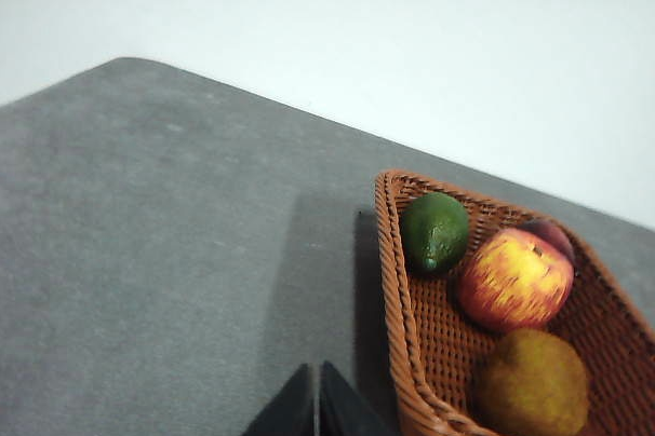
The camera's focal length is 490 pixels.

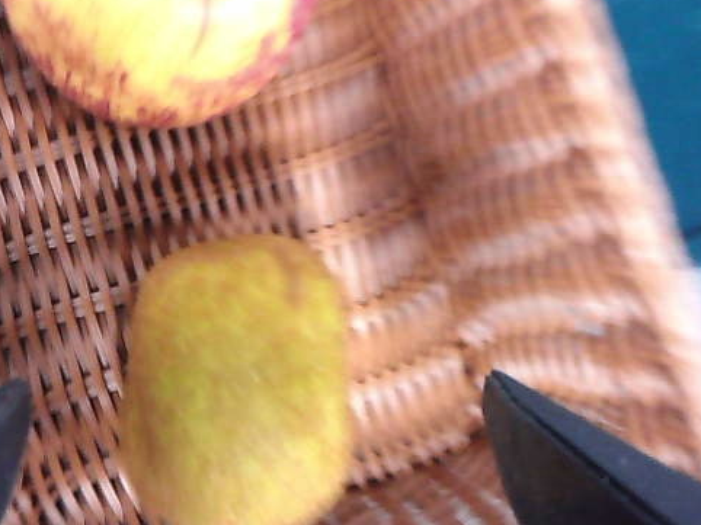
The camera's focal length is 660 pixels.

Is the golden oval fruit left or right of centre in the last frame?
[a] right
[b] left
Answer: b
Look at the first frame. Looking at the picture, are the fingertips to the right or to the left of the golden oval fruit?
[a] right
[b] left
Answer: b
